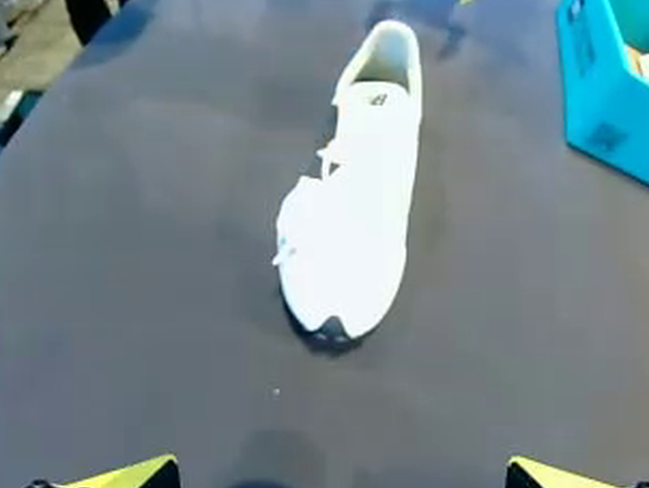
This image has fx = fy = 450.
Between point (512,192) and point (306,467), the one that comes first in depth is point (306,467).
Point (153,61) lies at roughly 20 inches from the camera.
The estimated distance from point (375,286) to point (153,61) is 16 inches.
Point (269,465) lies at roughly 13 inches from the camera.
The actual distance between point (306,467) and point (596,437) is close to 11 inches.
